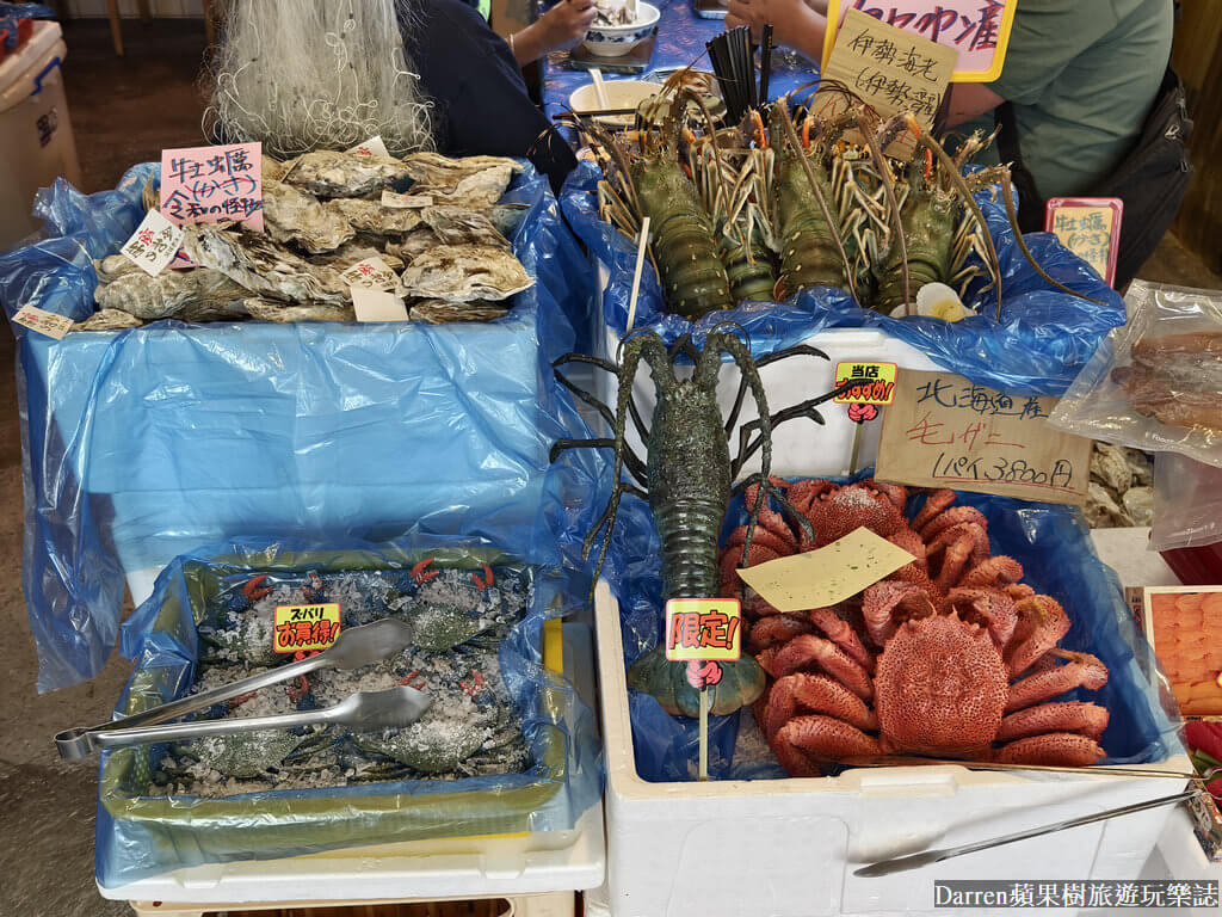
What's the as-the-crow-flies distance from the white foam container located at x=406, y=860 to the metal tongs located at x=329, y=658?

0.174 m

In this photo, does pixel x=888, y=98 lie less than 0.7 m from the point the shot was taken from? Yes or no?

No

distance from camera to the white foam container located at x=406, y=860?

1.092 m

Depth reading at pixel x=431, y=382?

1.249 m

